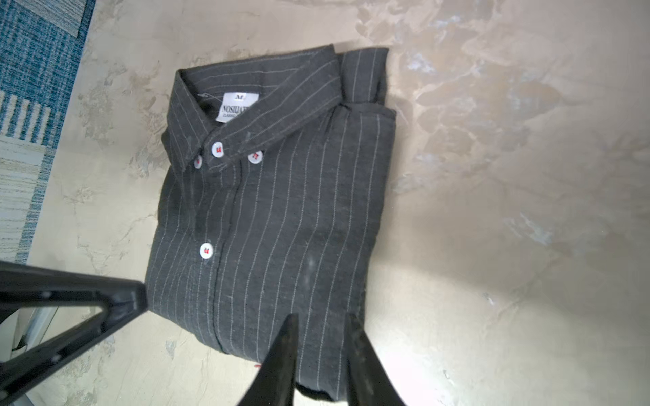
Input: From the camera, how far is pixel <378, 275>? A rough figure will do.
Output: Approx. 170 mm
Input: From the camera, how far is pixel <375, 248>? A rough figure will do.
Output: Approx. 173 mm
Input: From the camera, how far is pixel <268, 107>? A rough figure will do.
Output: Approx. 174 mm
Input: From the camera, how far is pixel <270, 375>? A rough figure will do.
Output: Approx. 63 mm
